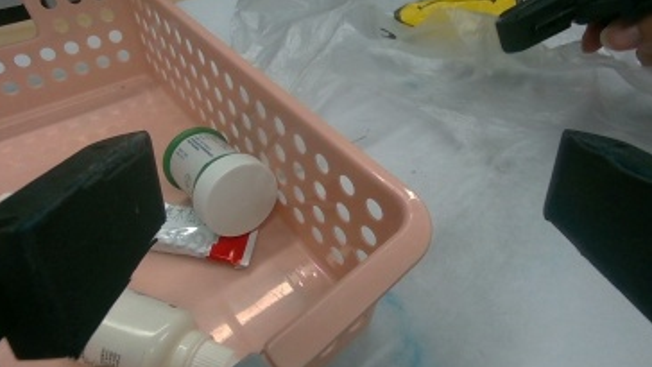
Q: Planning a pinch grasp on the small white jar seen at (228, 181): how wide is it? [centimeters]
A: 3.2cm
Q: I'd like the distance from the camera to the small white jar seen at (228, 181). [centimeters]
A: 17.9cm
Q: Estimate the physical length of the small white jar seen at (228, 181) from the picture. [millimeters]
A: 65mm
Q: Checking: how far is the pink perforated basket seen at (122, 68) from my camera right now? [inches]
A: 11.8in
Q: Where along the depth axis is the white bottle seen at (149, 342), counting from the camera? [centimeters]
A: 14.6cm
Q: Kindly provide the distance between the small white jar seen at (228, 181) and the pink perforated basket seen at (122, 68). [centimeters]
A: 18.7cm
